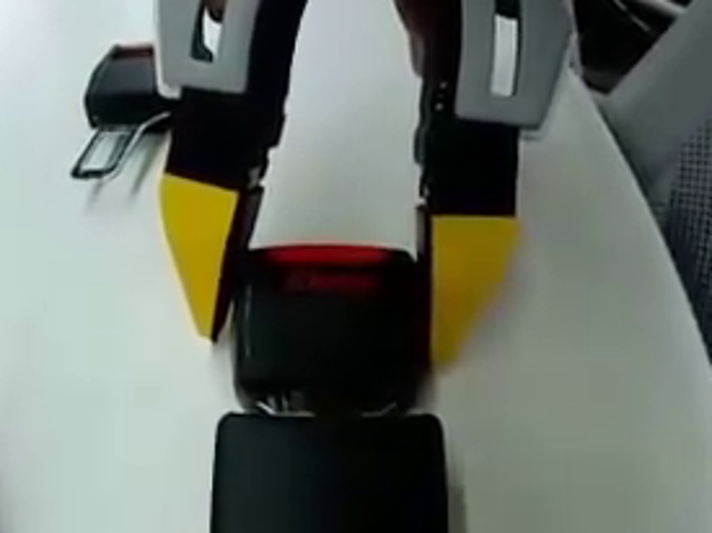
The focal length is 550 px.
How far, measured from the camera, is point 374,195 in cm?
19.6

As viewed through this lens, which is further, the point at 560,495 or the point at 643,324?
the point at 643,324

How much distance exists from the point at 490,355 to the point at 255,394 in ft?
0.230

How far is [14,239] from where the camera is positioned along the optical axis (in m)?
0.179

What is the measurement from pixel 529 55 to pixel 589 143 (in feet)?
0.418

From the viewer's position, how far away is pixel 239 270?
145 mm

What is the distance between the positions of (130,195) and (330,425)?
5.13 inches

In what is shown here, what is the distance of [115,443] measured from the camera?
0.133 metres

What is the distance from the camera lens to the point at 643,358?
0.160m

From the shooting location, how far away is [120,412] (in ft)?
0.458

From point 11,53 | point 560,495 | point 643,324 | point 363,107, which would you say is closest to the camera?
point 560,495

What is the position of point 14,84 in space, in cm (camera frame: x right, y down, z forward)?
(-18.4, -11.1, 25.1)

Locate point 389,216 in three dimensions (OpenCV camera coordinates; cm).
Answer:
(1.2, -1.8, 19.0)

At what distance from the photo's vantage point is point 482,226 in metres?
0.132

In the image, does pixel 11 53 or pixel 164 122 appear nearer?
pixel 164 122

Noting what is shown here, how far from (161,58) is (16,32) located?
0.273m

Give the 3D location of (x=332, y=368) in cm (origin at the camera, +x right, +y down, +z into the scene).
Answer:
(-0.6, 2.5, 13.2)

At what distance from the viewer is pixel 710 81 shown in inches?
8.07

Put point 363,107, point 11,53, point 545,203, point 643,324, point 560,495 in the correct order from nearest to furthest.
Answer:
point 560,495
point 643,324
point 545,203
point 363,107
point 11,53

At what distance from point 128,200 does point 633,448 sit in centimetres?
19.0

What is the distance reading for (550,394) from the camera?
5.93 inches

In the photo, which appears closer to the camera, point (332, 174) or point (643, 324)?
point (643, 324)

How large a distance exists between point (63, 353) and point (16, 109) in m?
0.161
